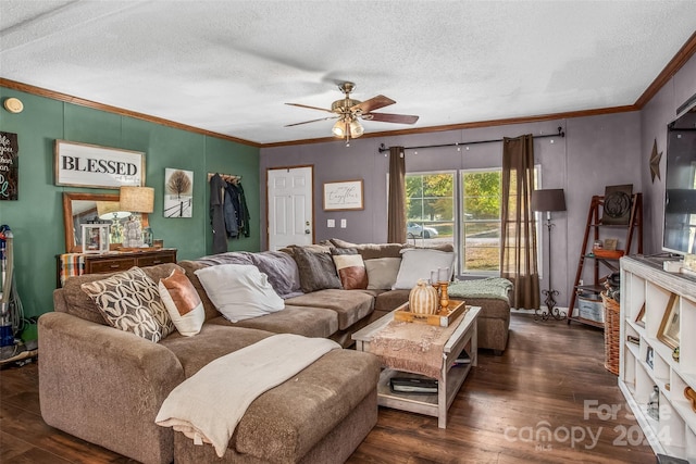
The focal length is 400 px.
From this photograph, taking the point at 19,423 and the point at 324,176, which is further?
the point at 324,176

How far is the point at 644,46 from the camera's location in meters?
3.00

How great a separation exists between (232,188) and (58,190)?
2.37m

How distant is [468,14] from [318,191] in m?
4.13

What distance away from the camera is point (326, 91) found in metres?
4.02

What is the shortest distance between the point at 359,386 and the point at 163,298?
1.33m

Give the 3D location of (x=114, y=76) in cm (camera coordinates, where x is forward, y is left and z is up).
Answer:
(354, 204, 136)

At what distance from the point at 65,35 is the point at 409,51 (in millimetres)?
2423

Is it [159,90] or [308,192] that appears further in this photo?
[308,192]

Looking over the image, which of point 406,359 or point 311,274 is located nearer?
point 406,359

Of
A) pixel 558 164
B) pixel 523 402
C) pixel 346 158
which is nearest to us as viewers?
pixel 523 402

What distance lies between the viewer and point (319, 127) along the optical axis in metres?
5.57

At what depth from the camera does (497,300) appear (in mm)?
3570

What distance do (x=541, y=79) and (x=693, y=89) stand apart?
112 centimetres

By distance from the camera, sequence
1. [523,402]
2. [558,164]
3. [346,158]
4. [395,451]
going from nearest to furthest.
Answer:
[395,451]
[523,402]
[558,164]
[346,158]

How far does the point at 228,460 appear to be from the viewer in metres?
1.65

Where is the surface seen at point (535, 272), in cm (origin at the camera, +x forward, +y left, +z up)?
(499, -231, -50)

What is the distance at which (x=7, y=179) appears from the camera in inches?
141

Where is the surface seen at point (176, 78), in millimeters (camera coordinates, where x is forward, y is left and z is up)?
(3619, 1533, 1372)

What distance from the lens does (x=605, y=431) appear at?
2.26 metres

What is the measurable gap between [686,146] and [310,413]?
8.39ft

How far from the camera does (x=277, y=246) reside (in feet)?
22.1

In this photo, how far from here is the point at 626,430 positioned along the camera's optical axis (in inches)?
89.2
